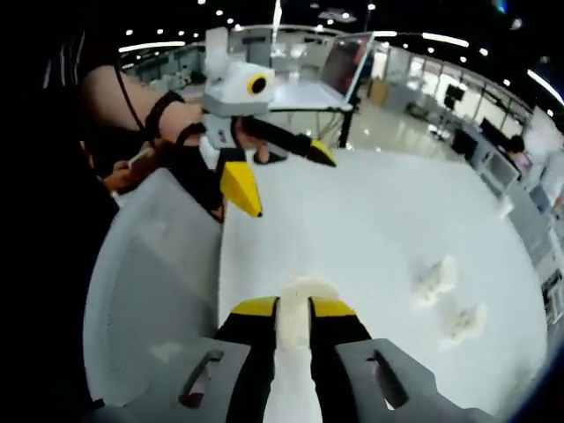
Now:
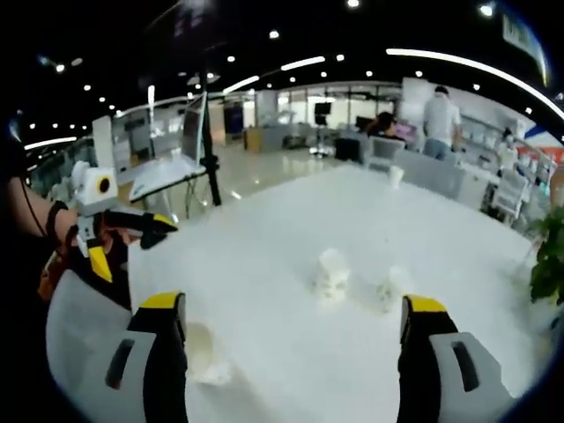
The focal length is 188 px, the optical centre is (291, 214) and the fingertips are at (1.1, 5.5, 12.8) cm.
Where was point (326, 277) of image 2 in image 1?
[437, 281]
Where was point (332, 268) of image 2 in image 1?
[448, 278]
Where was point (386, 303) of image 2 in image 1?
[459, 330]
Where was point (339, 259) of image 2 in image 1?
[454, 270]
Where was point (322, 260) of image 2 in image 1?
[445, 265]
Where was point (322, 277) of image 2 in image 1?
[435, 280]
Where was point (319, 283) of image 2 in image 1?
[427, 283]
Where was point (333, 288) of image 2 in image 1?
[434, 294]
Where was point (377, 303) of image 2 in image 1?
[450, 326]
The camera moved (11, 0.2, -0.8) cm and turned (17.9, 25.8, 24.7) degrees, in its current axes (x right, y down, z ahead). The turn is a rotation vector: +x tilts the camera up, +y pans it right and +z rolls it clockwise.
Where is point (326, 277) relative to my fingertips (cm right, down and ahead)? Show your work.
Same point in image 1: (437, 281)
Lens distortion: too large to triangulate
Estimated depth ≈ 27.4 cm
Right of the camera ≈ 5.3 cm
Down from the camera ≈ 9.6 cm
Offset = (right, down, depth) − fingertips = (5.3, 9.6, 27.4) − (1.1, 5.5, 12.8) = (4.2, 4.1, 14.6) cm
Would closing now pinch that exact spot? no
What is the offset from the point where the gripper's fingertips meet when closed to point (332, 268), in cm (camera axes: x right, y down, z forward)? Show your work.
Same point in image 1: (448, 278)
Lens distortion: too large to triangulate
Estimated depth ≈ 27.1 cm
Right of the camera ≈ 6.2 cm
Down from the camera ≈ 8.1 cm
Offset = (right, down, depth) − fingertips = (6.2, 8.1, 27.1) − (1.1, 5.5, 12.8) = (5.1, 2.6, 14.3) cm
Would closing now pinch that exact spot? no
